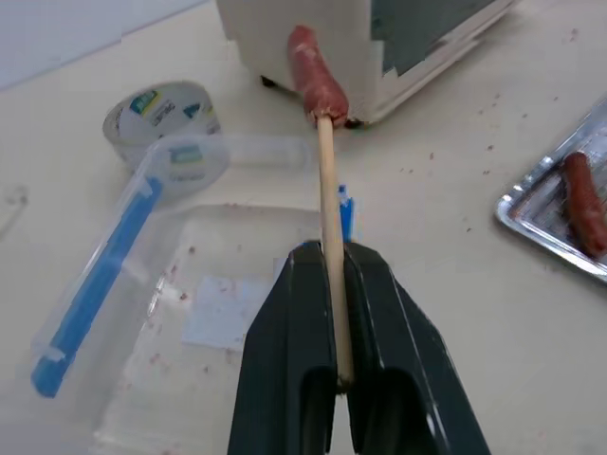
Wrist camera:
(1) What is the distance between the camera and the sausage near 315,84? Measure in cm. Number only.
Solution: 13.2
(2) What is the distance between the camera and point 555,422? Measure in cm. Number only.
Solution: 18.7
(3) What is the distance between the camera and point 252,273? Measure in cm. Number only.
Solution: 27.5
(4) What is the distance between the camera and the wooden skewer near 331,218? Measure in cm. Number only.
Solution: 9.3
